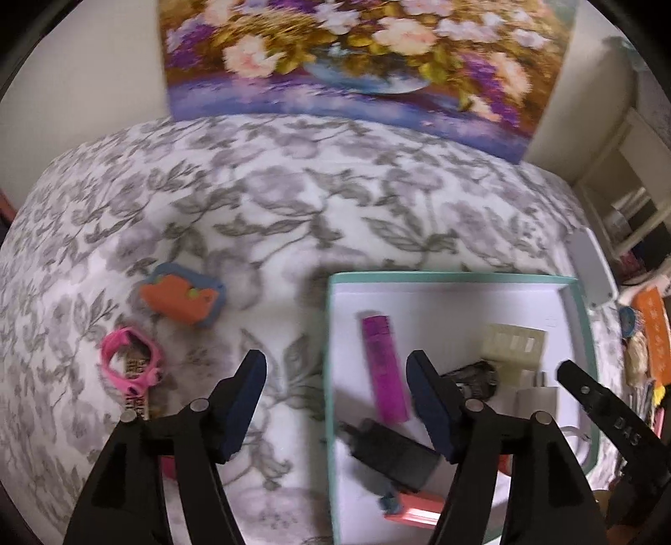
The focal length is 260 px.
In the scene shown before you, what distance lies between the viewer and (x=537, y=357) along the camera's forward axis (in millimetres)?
139

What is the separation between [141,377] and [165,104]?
0.465 metres

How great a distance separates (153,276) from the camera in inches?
6.87

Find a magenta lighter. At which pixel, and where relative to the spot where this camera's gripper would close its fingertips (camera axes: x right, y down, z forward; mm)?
(384,369), offset (35, 22, 41)

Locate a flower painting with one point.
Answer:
[356,55]

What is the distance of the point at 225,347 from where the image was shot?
0.581 ft

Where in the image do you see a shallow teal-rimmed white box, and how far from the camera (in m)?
[453, 276], 0.189 m

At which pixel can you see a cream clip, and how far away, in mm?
[513, 343], 154 mm

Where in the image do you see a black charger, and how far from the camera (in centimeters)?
(394, 455), 12.1 centimeters

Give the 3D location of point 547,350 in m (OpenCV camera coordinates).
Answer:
(0.221, 0.064, 0.193)

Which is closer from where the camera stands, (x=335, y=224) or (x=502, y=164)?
(x=335, y=224)

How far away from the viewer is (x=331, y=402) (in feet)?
0.466

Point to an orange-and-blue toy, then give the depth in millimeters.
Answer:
(182,299), 169 millimeters

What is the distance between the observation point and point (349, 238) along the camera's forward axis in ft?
0.732

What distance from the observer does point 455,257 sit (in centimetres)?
22.6

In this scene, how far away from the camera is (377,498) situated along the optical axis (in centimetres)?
13.8

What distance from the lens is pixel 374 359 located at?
0.571 feet

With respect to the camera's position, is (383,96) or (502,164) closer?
(383,96)

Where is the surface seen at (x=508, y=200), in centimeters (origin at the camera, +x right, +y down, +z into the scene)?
(23.5, -11.8, 27.5)

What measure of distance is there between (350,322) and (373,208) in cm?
11.7

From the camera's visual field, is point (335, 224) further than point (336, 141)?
No

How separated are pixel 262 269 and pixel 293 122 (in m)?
0.228

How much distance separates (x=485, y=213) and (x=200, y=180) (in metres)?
0.328
